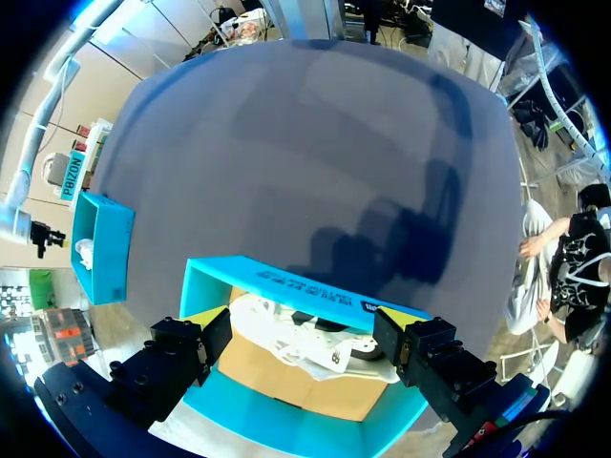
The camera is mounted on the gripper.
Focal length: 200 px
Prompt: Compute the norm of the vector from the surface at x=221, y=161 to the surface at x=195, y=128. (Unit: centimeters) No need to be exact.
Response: 16cm

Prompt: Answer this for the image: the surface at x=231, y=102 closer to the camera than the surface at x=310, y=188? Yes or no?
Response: no

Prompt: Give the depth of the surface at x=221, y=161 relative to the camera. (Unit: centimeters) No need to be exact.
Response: 40cm

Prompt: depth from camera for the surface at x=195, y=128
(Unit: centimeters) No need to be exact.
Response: 43cm

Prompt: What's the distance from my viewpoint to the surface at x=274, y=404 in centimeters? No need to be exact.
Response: 31cm

